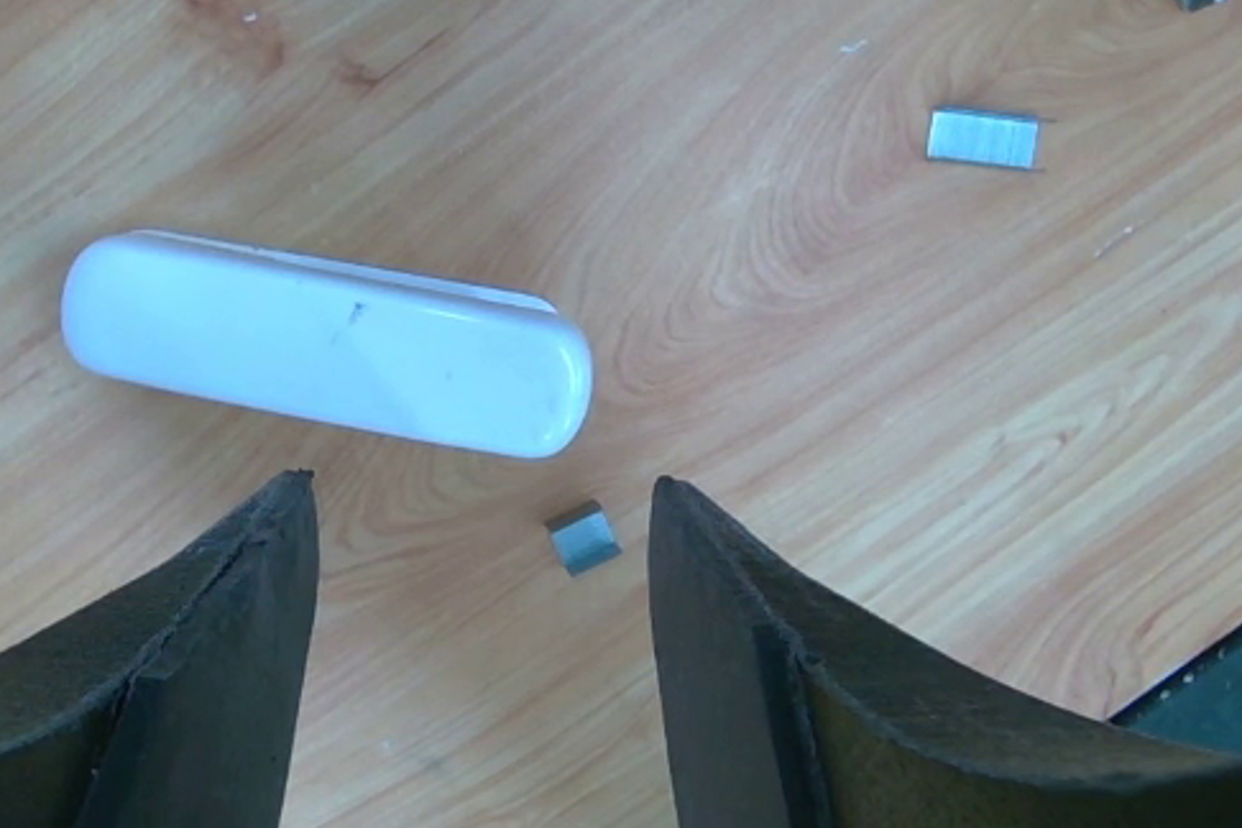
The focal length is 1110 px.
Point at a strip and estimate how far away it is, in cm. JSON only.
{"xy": [982, 136], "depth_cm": 27.1}
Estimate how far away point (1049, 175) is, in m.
0.277
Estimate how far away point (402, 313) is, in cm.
21.0
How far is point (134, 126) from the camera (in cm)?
24.4
